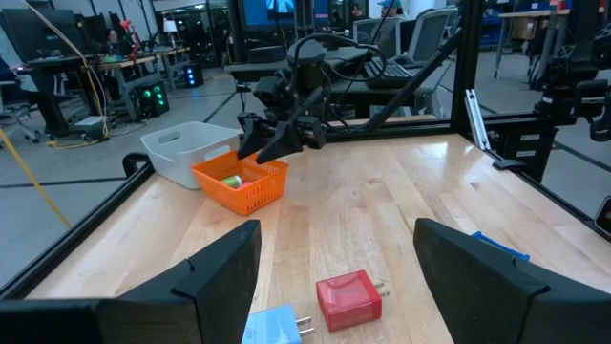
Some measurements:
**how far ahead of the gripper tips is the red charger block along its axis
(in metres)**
The red charger block: 0.148 m.

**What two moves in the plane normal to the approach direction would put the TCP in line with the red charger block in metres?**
Just 0.029 m right and 0.159 m down.

